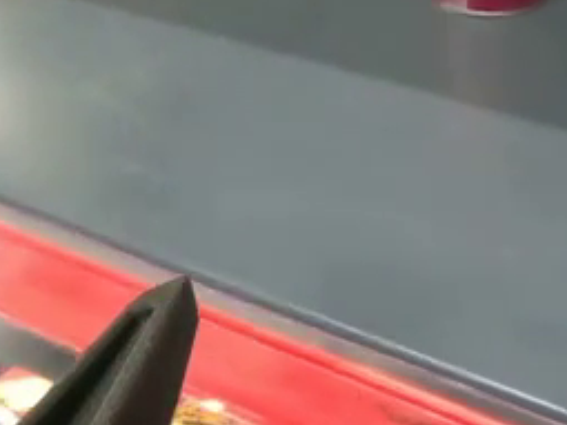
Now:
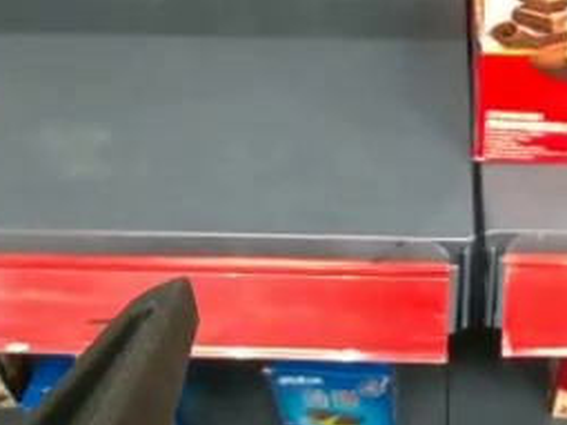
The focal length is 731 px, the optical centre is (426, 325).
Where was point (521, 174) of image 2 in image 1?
out of view
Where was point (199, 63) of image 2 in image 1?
out of view
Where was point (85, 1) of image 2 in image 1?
out of view
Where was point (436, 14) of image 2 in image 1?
out of view
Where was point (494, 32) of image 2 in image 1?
out of view
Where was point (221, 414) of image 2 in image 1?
out of view
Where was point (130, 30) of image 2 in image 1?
out of view
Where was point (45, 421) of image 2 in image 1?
on the gripper
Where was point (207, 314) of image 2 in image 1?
out of view
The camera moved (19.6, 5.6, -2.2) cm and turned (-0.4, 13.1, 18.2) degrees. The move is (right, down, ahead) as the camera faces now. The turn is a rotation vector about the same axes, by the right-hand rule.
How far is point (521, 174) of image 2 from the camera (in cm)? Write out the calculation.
In image 1: out of view, so can't triangulate
Depth ≈ 27.9 cm
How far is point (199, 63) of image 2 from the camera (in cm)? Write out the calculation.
In image 1: out of view, so can't triangulate
Depth ≈ 34.0 cm
